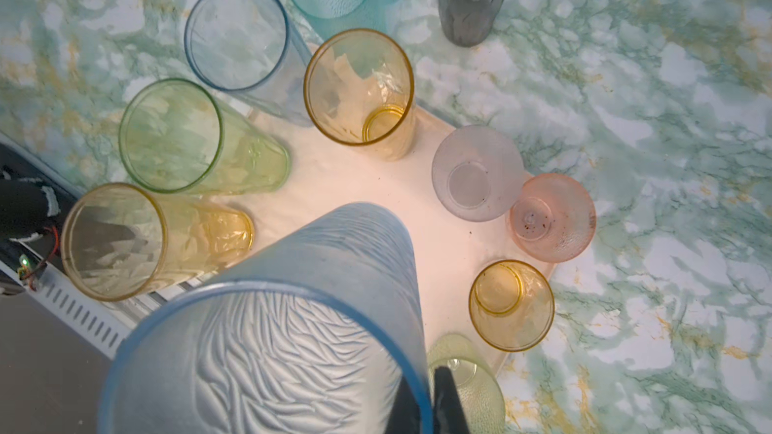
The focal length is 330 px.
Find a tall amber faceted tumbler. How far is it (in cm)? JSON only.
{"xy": [142, 240], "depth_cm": 27.2}
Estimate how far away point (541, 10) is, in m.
0.39
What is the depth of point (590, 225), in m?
0.28
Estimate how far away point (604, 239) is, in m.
0.36
